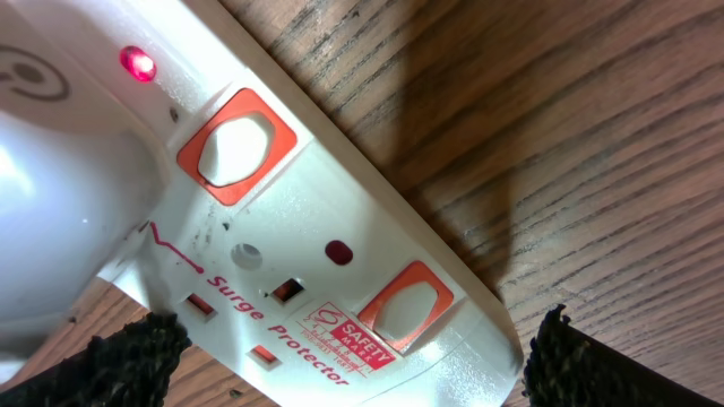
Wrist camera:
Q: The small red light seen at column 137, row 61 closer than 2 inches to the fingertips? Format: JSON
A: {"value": false}
